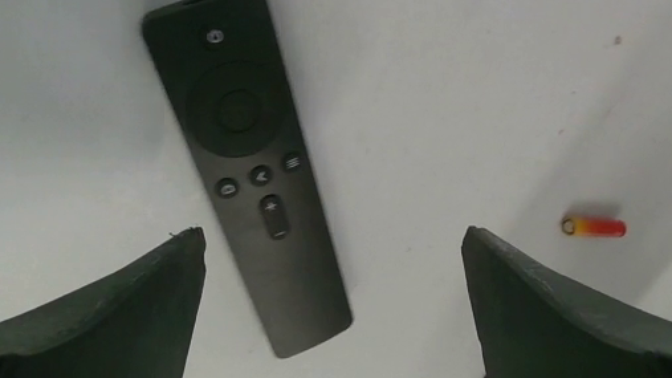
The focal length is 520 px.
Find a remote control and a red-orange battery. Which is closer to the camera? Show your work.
Remote control: at (211, 41), depth ≈ 15.5 cm
Red-orange battery: at (574, 226), depth ≈ 27.8 cm
Depths: 15.5 < 27.8
Answer: remote control
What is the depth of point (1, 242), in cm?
16.9
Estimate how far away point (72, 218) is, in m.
0.17
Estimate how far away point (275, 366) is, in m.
0.24
